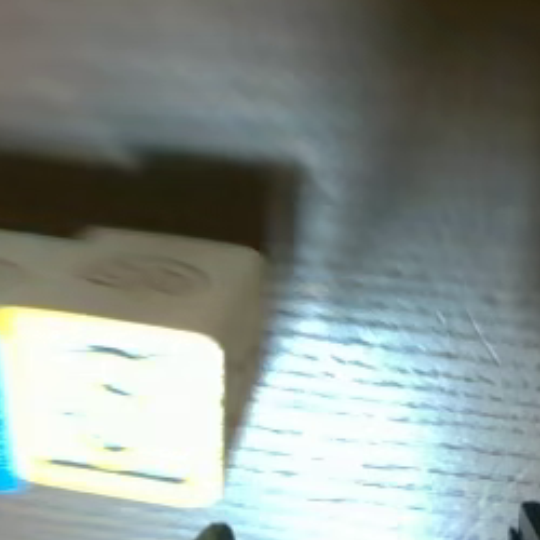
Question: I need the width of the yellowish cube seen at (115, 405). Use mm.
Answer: About 31 mm.

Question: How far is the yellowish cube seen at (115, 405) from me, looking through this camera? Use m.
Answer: About 0.097 m.

